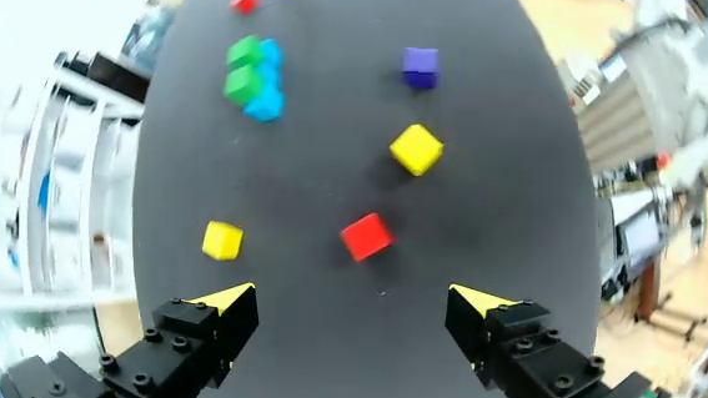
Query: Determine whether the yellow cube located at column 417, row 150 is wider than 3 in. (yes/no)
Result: no
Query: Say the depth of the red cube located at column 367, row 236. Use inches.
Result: 8.4 in
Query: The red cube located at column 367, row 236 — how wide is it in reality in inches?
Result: 1.4 in
